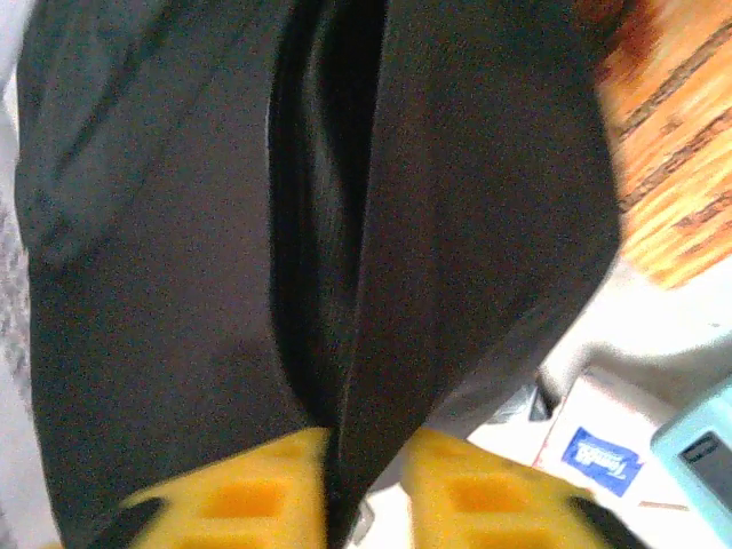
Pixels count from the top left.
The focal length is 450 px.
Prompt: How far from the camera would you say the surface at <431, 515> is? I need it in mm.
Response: 61 mm.

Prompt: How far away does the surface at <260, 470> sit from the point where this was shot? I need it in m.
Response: 0.072 m.

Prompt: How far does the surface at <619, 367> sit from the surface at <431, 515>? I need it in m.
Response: 0.222 m.

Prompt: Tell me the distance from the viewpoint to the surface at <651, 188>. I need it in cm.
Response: 19.5 cm.

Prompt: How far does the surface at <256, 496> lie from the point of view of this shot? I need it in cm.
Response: 7.2 cm.

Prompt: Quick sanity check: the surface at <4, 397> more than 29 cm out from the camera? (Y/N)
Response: Y.

